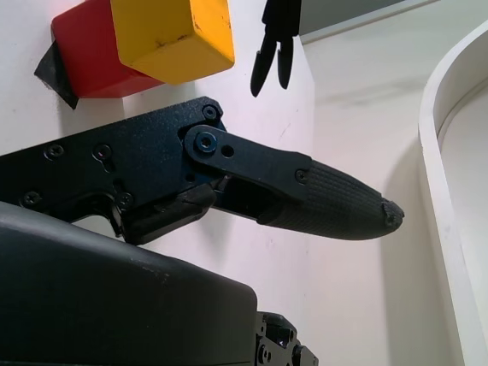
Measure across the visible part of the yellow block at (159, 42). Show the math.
Physical size ≈ 6.2 cm
Edge pixels: (117, 42), (232, 42)
Apparent size = 232 - 117 = 115 px
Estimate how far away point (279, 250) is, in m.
0.492
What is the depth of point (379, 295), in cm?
64.5
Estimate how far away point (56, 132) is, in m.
0.193
